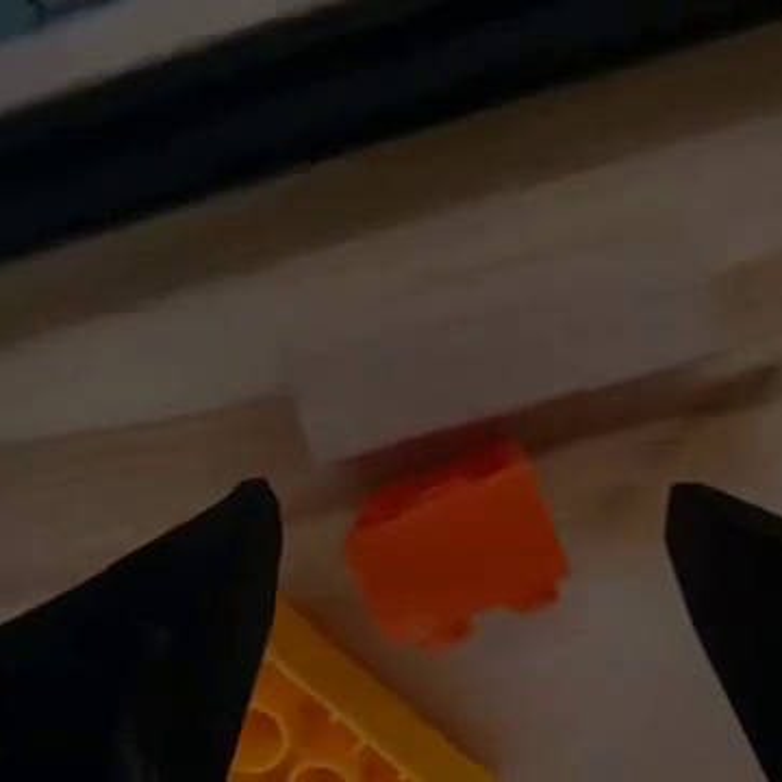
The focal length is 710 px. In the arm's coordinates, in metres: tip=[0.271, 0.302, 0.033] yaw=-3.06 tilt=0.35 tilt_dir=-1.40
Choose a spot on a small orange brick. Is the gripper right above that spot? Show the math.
Small orange brick: pixel (459, 546)
Spot straight below the gripper: (484, 519)
Offset right in the image ≈ -0.004 m
Offset up in the image ≈ -0.004 m
Image right, in the arm's axes = (cos(yaw), sin(yaw)) = (cos(-3.06), sin(-3.06)) = (-0.997, -0.082)
Image up, in the arm's axes = (-sin(yaw), cos(yaw)) = (0.082, -0.997)
Move = offset right × image right + offset up × image up = -0.004 × (-0.997, -0.082) + (-0.004) × (0.082, -0.997) = (0.004, 0.004) m
Target = tip + move = (0.271, 0.302) + (0.004, 0.004) = (0.275, 0.306) m
Distance to move = √(0.004² + 0.004²) = 0.006 m
Lined up (within 0.02 m)? 0.006 < 0.02, so yes
